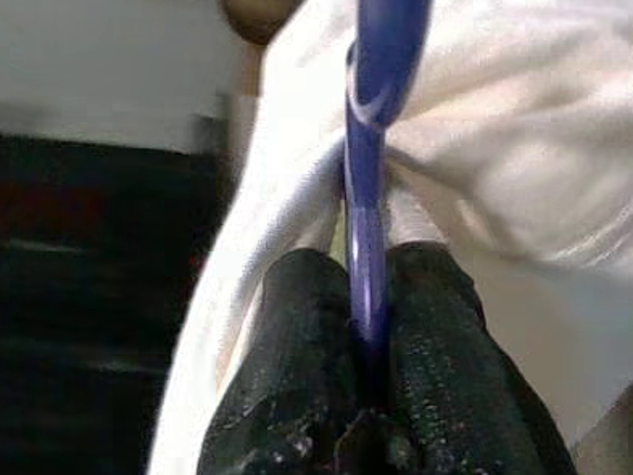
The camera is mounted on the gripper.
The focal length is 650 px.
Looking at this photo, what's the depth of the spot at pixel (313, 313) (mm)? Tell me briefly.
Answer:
Depth: 74 mm.
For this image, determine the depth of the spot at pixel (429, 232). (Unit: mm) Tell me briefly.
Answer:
Roughly 93 mm.
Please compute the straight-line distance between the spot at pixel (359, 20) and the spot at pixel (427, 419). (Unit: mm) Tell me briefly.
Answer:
Best guess: 41 mm.
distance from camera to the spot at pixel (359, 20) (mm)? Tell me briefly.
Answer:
About 66 mm.
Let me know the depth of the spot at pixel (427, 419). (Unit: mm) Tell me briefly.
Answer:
It's roughly 63 mm from the lens.
